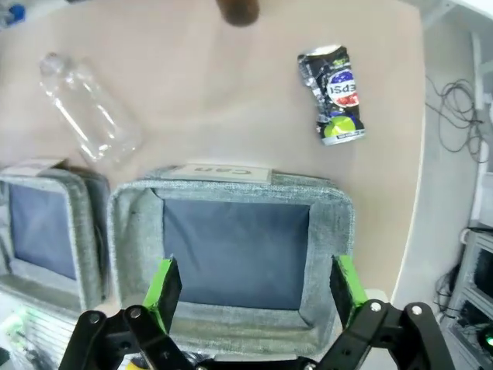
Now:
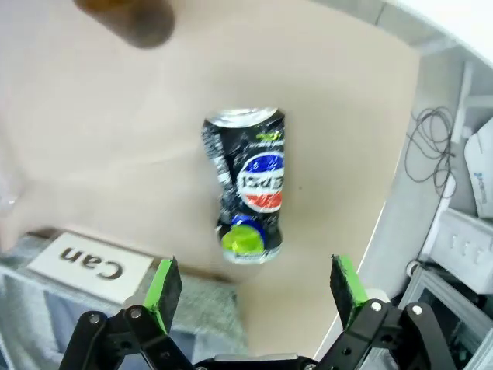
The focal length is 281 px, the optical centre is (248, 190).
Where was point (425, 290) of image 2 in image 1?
[483, 251]
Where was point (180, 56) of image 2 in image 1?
[268, 28]
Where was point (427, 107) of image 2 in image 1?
[447, 82]
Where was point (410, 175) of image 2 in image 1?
[445, 146]
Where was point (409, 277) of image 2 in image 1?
[464, 244]
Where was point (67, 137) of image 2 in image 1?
[189, 90]
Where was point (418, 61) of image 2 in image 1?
[418, 14]
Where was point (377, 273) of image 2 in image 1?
[434, 245]
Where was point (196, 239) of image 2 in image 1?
[300, 148]
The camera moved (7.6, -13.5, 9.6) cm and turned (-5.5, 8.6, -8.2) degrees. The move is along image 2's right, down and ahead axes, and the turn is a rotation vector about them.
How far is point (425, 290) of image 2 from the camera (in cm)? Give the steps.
Same point in image 1: (483, 251)
Lens distortion: too large to triangulate
Depth: about 112.2 cm
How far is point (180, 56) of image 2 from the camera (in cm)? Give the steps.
Same point in image 1: (268, 28)
Lens distortion: too large to triangulate
Depth: about 23.9 cm
